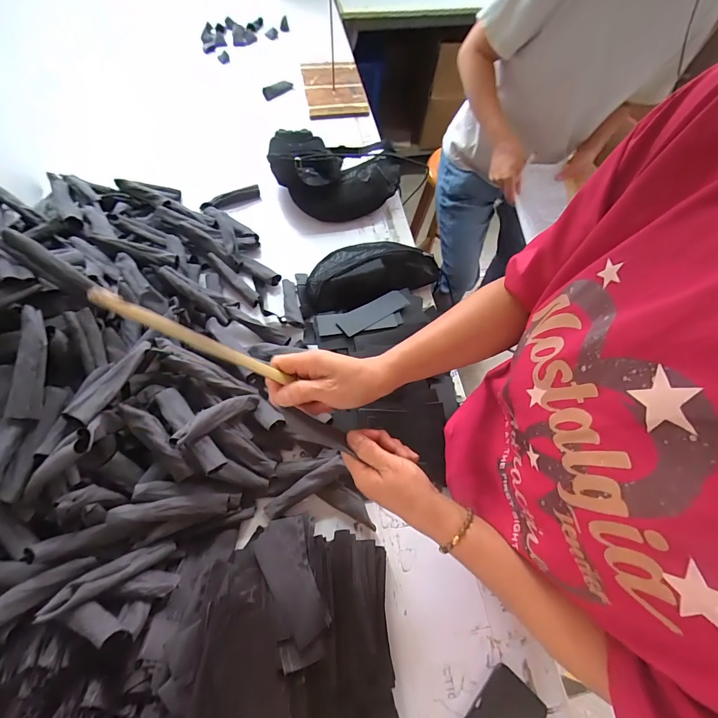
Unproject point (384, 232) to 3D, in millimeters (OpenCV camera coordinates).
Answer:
(64, -315, 902)

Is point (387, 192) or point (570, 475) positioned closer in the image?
point (570, 475)

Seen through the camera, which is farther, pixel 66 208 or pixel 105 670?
pixel 66 208

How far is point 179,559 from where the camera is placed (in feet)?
1.750

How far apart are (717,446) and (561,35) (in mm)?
885

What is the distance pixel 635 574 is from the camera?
223 millimetres

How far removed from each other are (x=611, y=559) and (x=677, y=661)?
0.197 feet

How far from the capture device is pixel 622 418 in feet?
0.760

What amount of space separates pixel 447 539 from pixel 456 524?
0.056 feet

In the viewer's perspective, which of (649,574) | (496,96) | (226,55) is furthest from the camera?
(226,55)

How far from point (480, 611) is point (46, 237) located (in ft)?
3.246

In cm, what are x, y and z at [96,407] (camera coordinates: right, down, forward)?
(-36.8, 6.8, 51.1)

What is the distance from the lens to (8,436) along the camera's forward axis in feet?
1.539

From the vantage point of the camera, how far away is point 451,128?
1.038 metres

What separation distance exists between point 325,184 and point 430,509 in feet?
2.542

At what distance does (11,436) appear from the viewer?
47.1 cm

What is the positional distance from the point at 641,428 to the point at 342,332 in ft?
1.683

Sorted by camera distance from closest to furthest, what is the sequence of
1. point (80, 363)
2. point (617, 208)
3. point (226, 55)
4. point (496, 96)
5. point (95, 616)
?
1. point (617, 208)
2. point (95, 616)
3. point (80, 363)
4. point (496, 96)
5. point (226, 55)

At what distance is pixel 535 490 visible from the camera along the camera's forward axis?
0.303m

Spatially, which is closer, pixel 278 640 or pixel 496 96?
pixel 278 640

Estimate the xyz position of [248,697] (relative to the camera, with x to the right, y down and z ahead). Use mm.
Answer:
(-128, 394, 422)

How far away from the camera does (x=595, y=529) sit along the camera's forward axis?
244mm

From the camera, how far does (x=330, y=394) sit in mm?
373
